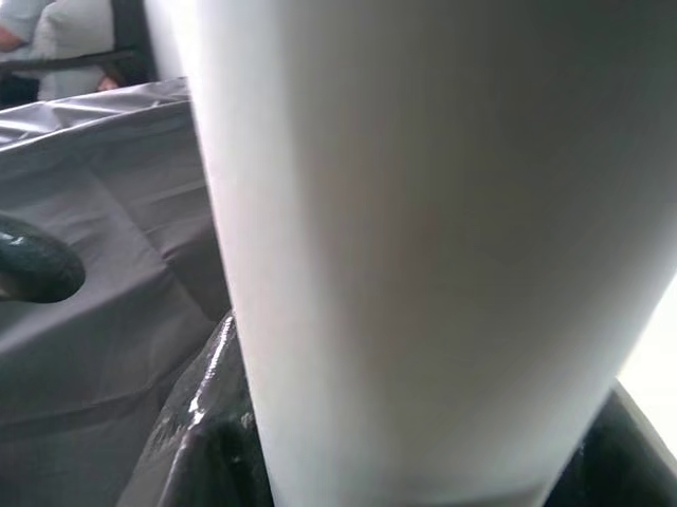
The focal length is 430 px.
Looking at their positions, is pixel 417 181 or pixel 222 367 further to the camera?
pixel 222 367

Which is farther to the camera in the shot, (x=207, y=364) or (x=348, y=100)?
(x=207, y=364)

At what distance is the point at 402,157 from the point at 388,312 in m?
0.018

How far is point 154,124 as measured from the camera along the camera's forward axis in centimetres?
41.9

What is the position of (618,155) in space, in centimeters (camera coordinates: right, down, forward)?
(2.7, -0.9, 4.1)

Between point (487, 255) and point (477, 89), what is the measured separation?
0.056 feet

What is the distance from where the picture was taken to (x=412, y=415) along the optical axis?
58 millimetres

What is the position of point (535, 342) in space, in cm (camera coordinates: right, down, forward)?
(2.4, 1.2, 5.2)

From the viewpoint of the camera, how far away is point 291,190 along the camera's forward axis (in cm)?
4.6

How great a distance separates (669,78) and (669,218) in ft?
0.050

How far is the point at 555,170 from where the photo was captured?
41 mm

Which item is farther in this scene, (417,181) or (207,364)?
(207,364)

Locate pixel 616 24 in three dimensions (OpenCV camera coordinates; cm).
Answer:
(2.4, -1.9, 3.6)

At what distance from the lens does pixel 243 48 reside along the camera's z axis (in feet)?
0.136

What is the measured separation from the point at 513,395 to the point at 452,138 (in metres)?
0.036

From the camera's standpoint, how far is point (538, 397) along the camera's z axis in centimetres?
5.7

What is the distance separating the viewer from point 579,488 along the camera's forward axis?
6.5cm

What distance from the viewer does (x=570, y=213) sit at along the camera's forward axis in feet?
0.143

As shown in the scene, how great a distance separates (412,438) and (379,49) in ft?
0.165

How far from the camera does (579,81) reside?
1.50 inches

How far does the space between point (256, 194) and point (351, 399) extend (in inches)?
1.19
